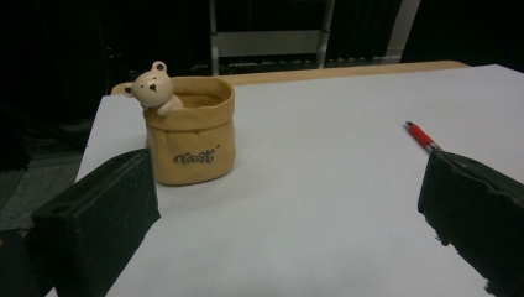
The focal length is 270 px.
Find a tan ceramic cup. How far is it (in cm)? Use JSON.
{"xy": [189, 135], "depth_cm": 21.5}
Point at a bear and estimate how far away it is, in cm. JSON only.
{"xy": [150, 89], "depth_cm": 18.7}
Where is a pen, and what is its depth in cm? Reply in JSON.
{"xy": [417, 133], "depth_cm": 33.1}
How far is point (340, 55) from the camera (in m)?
2.484
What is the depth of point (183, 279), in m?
0.180
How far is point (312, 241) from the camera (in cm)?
20.8
